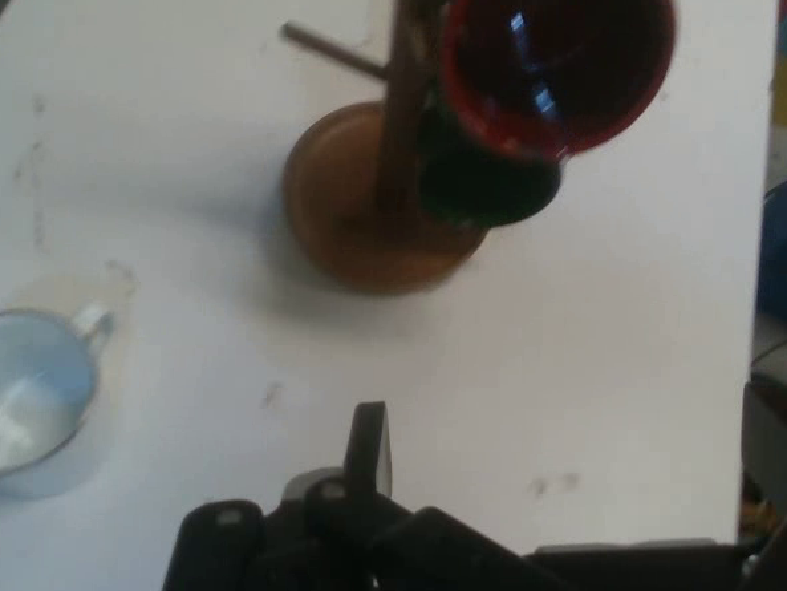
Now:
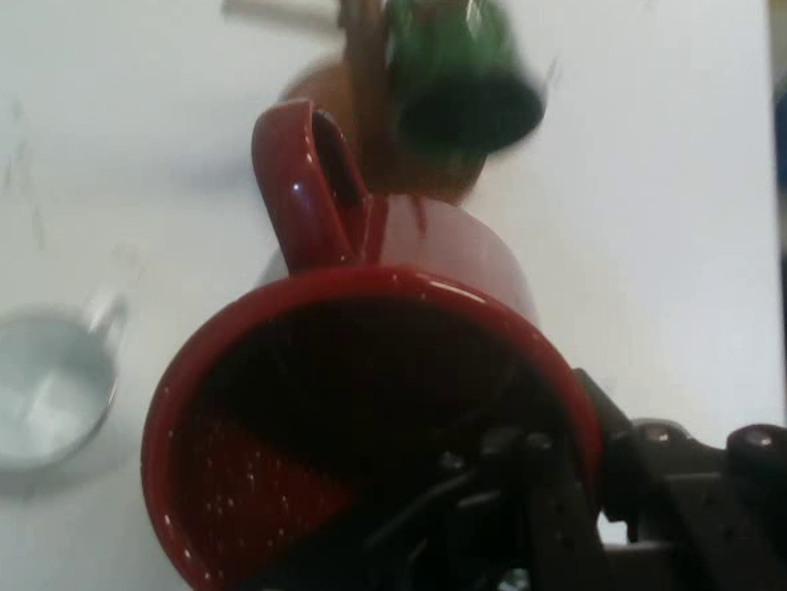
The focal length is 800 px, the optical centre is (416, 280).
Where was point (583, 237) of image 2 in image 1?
[569, 322]
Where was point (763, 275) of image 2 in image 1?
[734, 386]
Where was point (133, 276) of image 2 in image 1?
[125, 293]
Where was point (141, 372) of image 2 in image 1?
[117, 389]
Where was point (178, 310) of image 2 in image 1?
[164, 332]
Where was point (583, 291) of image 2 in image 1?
[563, 375]
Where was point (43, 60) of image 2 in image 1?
[71, 70]
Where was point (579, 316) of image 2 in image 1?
[556, 399]
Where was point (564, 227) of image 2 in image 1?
[552, 311]
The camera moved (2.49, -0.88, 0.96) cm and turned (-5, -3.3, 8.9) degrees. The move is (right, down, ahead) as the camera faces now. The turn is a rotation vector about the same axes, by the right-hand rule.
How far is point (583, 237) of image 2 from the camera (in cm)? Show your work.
Match in image 1: (569, 322)
Lens distortion: small
Corrected for the turn = (569, 322) rotated by (5, 3.3, -8.9) degrees = (617, 224)
Parallax in x = 617 − 583 = 34 px
Pixels from centre = 617 − 416 = 201 px
Depth = (focal length × move right − pixels from centre × move ahead) / parallax = (800 × 2.49 − 201 × 0.96) / 34 = (1992 − 192.96) / 34 = 1799.04 / 34 = 52.9 cm
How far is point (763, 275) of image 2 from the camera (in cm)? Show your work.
Match in image 1: (734, 386)
Lens distortion: small
Corrected for the turn = (734, 386) rotated by (5, 3.3, -8.9) degrees = (794, 263)
Parallax in x = 794 − 763 = 31 px
Pixels from centre = 794 − 416 = 378 px
Depth = (focal length × move right − pixels from centre × move ahead) / parallax = (800 × 2.49 − 378 × 0.96) / 31 = (1992 − 362.88) / 31 = 1629.12 / 31 = 52.6 cm
